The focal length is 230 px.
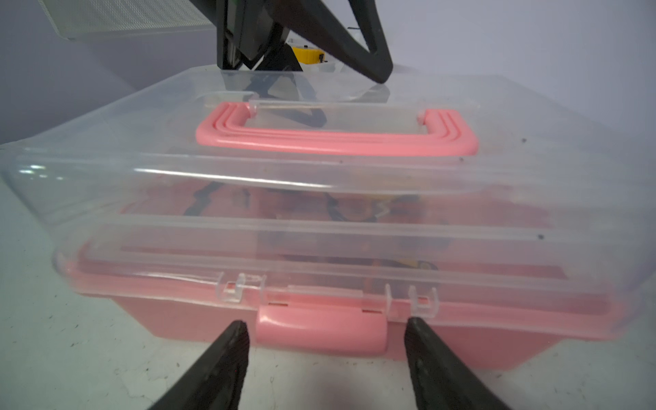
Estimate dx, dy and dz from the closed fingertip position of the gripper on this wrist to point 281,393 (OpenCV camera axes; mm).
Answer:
(-26, 53, 39)

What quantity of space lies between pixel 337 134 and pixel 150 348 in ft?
0.577

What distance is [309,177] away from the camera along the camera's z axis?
0.102m

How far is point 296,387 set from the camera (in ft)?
0.447

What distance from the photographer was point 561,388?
139 mm

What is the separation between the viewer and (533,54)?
36.1 cm

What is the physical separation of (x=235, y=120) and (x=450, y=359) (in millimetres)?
122

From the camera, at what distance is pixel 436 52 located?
0.446 meters

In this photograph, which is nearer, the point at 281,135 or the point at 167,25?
the point at 281,135

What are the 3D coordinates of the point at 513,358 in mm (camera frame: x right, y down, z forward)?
(106, 82, 129)

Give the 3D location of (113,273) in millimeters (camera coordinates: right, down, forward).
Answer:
(-99, 31, 107)

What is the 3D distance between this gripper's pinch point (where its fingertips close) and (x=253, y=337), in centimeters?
7.7

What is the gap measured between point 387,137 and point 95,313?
0.229 meters

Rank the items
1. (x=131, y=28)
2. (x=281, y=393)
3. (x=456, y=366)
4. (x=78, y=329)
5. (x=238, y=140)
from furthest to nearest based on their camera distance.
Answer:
(x=131, y=28)
(x=78, y=329)
(x=281, y=393)
(x=238, y=140)
(x=456, y=366)

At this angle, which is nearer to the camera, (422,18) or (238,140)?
(238,140)

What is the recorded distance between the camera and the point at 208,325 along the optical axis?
13.5 centimetres

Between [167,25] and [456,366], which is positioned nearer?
[456,366]

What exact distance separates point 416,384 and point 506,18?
50.7 centimetres

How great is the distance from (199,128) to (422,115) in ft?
0.340

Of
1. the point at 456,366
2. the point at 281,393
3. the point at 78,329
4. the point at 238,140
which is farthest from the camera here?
the point at 78,329

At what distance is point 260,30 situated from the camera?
4.94 inches

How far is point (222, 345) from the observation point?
7.8cm

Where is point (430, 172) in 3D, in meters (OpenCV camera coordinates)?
(0.046, -0.012, 0.100)

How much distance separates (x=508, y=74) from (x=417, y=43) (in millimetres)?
174

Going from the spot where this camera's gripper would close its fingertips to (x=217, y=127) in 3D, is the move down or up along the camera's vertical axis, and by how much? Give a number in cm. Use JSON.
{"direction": "up", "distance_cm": 8.2}

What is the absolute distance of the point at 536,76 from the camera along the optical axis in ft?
1.208

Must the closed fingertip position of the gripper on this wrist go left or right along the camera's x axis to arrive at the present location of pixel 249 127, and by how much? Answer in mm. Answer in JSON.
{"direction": "left", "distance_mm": 37}
